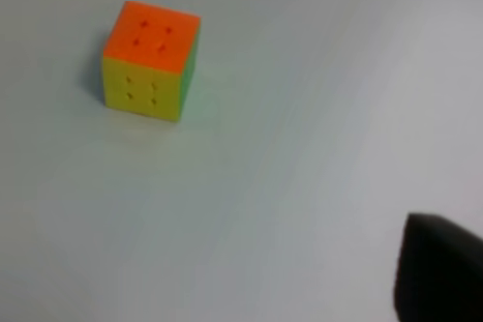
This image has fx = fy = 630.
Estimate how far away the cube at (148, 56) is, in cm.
42.2
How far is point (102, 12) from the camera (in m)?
0.488
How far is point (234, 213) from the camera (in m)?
0.393
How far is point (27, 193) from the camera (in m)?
0.402
